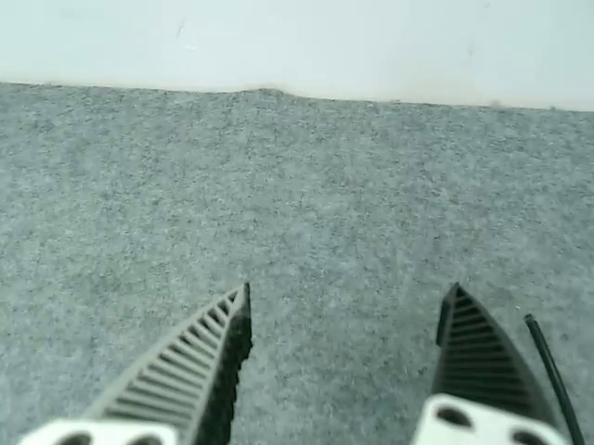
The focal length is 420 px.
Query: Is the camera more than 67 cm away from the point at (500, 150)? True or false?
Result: false
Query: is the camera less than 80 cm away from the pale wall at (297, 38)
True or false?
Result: true
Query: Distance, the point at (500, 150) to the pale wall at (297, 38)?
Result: 17.4 cm
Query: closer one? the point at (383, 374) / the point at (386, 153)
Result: the point at (383, 374)
